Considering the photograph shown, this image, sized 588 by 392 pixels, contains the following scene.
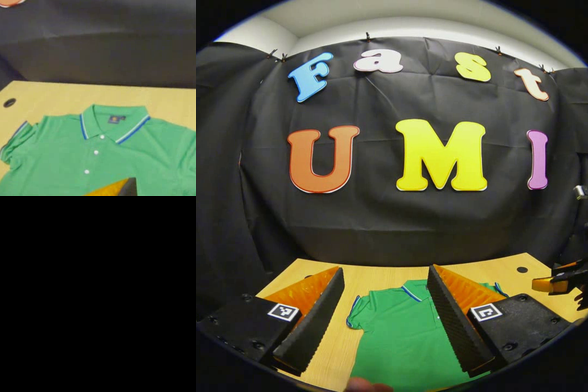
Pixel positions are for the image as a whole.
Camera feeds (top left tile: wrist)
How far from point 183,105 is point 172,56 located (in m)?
0.150

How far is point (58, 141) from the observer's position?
1.614ft

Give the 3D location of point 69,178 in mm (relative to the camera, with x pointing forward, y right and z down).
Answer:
(383, -69, 174)

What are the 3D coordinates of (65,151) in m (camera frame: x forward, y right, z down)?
(0.452, -0.081, 0.133)

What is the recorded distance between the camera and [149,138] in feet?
1.375

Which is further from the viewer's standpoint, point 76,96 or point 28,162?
point 76,96

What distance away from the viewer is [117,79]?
63.5cm

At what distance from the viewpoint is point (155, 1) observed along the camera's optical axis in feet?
1.411

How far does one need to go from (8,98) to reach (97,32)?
1.541ft

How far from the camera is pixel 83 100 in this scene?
0.625 m

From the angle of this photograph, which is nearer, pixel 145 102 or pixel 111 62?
pixel 145 102

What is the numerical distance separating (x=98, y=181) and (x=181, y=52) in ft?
1.296

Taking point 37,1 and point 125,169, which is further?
point 37,1

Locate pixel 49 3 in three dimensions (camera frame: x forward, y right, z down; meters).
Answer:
(0.575, -0.179, -0.315)

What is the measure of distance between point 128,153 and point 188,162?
0.121m

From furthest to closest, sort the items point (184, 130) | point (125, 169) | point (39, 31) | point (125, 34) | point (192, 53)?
point (39, 31)
point (125, 34)
point (192, 53)
point (184, 130)
point (125, 169)

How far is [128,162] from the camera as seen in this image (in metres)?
0.381

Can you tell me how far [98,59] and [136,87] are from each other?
0.486 feet

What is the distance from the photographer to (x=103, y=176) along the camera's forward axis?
367 millimetres

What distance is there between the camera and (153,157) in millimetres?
373

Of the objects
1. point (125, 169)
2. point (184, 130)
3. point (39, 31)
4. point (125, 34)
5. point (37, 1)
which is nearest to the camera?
point (125, 169)

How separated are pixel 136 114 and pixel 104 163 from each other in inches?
6.47

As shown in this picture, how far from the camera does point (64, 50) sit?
2.148 feet
